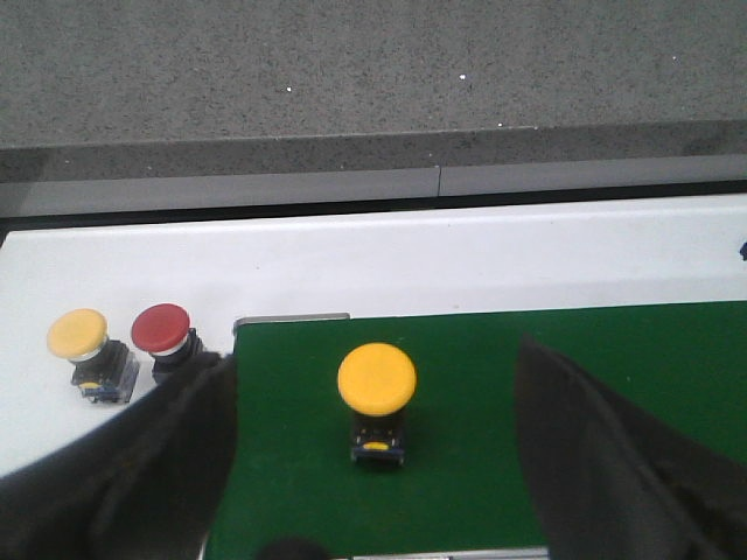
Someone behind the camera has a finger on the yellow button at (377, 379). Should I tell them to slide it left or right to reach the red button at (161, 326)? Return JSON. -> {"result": "left"}
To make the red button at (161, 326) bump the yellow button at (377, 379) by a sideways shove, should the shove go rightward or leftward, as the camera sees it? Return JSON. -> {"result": "rightward"}
